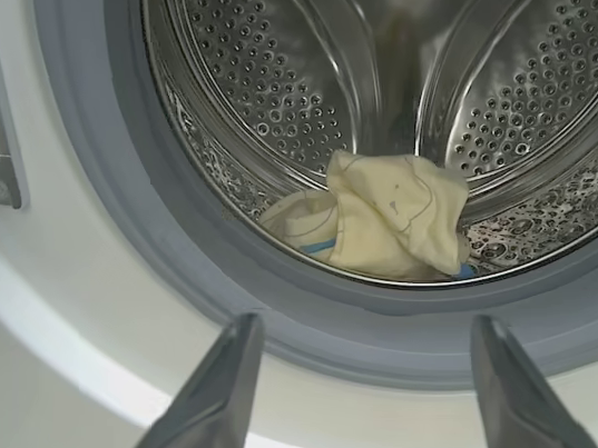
Kindly provide the distance between pixel (541, 228) and pixel (54, 380).
1. 0.873 meters
2. 0.615 meters
3. 0.434 meters
4. 1.237 meters
=> 3. 0.434 meters
Kindly provide the distance between pixel (242, 229) and pixel (187, 321).
1. 0.067 meters
2. 0.034 meters
=> 1. 0.067 meters
Kindly provide the distance between pixel (155, 193) and pixel (587, 81).
1. 0.488 meters
2. 0.957 meters
3. 0.249 meters
=> 1. 0.488 meters
More than 0.3 meters between the camera and pixel (587, 81)?
1. Yes
2. No
=> 1. Yes
depth of pixel (155, 193)
1. 0.263 meters
2. 0.122 meters
=> 1. 0.263 meters
Depth estimate for pixel (541, 228), please.
1. 0.788 meters
2. 0.518 meters
=> 2. 0.518 meters
is pixel (242, 229) behind pixel (286, 42) depth-wise
1. No
2. Yes
=> 1. No
Estimate depth: pixel (187, 321).
1. 0.290 meters
2. 0.137 meters
=> 1. 0.290 meters
